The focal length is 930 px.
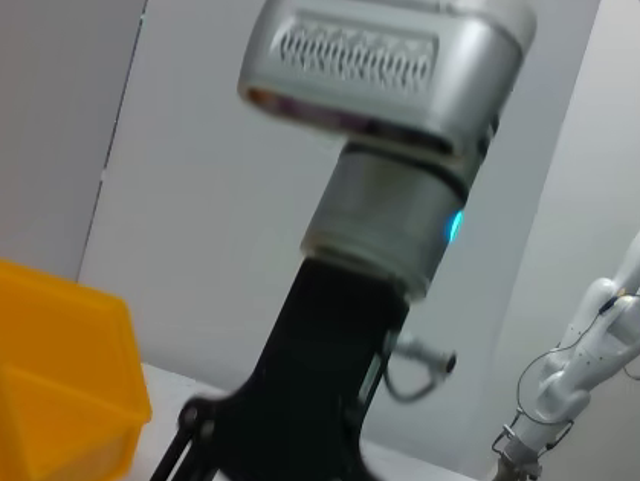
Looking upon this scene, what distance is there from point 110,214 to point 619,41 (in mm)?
1890

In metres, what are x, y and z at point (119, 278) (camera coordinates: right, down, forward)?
(-0.195, 0.037, 0.901)

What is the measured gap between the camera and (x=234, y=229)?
2.883ft

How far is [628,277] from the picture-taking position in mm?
2173

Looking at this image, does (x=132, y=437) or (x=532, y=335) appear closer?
(x=132, y=437)

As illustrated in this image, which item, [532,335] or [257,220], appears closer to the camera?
[257,220]

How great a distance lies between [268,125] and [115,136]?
152 millimetres

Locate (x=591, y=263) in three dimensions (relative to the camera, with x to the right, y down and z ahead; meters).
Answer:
(0.723, 0.061, 2.522)

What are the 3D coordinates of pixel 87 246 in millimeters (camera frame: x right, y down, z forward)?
(-227, 6, 904)

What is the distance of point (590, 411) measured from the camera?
261.4cm

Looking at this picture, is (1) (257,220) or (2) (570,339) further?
(2) (570,339)

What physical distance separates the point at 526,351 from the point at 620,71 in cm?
78.2

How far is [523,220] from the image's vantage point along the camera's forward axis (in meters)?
0.836

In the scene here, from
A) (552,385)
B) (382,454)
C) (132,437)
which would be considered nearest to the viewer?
(132,437)

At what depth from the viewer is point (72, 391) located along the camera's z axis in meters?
0.552

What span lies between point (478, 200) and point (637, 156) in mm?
1780

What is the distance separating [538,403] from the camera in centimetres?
200.2

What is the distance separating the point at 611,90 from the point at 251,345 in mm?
1849

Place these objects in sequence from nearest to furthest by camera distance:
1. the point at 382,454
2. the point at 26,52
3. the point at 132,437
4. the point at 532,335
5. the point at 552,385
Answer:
the point at 132,437
the point at 26,52
the point at 382,454
the point at 552,385
the point at 532,335

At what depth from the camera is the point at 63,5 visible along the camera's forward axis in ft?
2.439

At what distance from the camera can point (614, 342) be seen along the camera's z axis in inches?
74.03

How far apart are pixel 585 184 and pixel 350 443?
2.224 m

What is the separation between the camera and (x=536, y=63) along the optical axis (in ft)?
2.707
